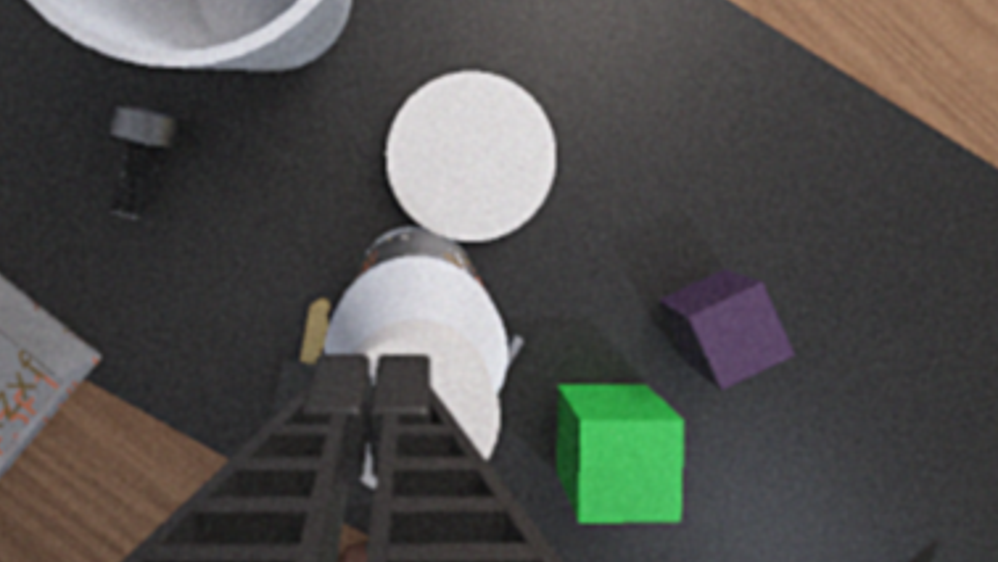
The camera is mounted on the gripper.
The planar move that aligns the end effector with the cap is 0.023 m to the right and 0.001 m up.
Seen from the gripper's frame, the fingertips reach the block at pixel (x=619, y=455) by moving 0.070 m to the right, 0.086 m down and 0.080 m forward.
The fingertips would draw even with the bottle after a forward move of 0.033 m.
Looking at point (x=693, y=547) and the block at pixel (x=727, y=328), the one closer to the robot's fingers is the block at pixel (x=727, y=328).
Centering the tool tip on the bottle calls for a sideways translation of 0.008 m to the right.
